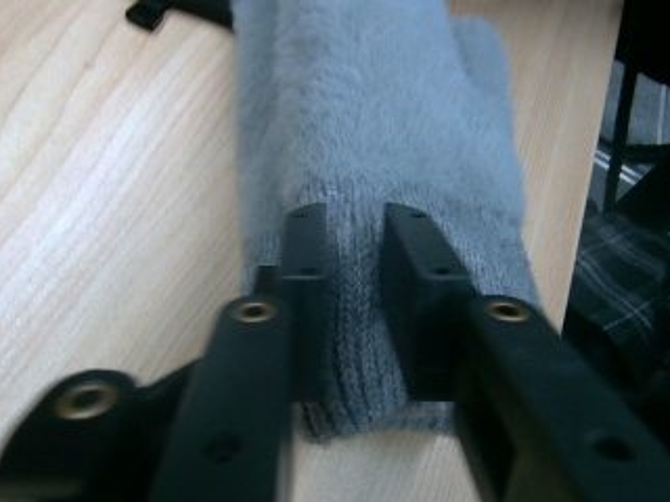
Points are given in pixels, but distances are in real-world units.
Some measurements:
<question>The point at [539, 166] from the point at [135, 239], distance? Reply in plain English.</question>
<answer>Straight-line distance, the point at [539, 166] to the point at [135, 239]: 20.0 cm.</answer>
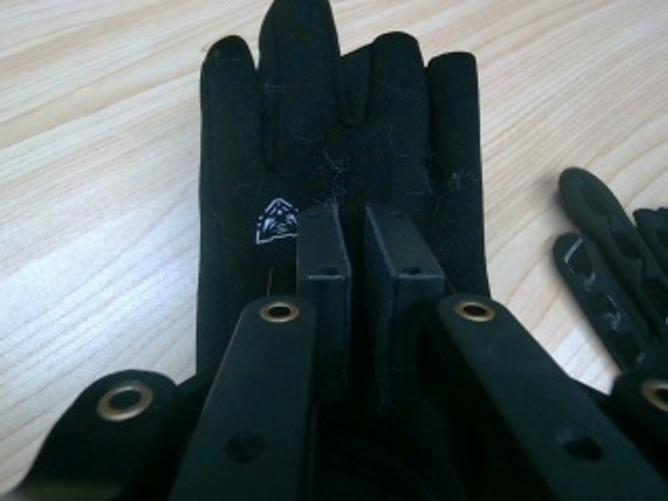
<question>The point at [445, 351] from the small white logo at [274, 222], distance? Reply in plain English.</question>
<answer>Straight-line distance, the point at [445, 351] to the small white logo at [274, 222]: 7.3 cm.</answer>
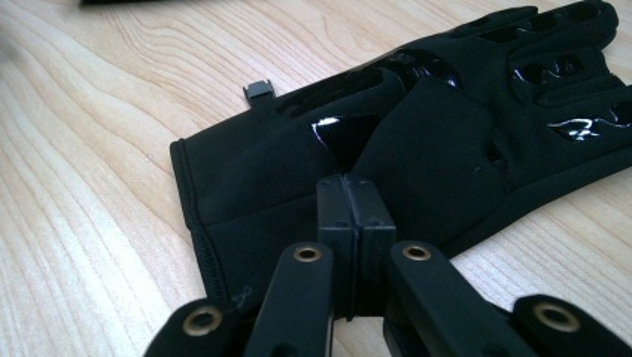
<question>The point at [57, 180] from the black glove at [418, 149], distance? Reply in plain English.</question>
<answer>Straight-line distance, the point at [57, 180] to the black glove at [418, 149]: 14.8 cm.</answer>
